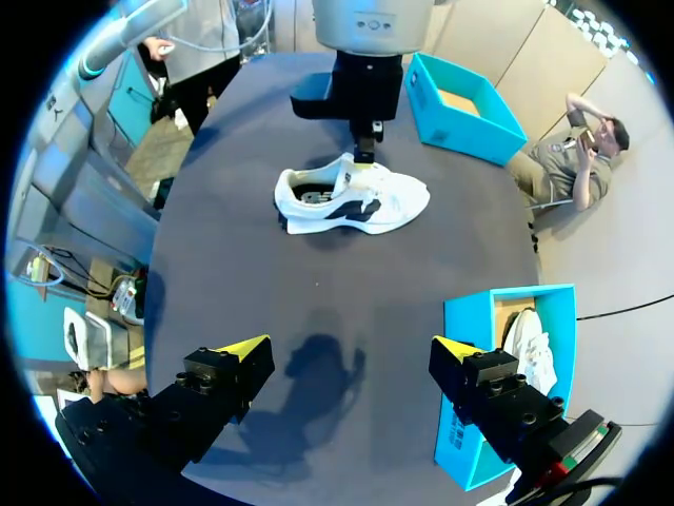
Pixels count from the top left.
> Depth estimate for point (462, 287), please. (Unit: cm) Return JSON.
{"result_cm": 41.7}
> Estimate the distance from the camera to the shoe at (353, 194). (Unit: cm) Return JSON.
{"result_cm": 33.6}
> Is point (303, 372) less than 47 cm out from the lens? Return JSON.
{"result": true}
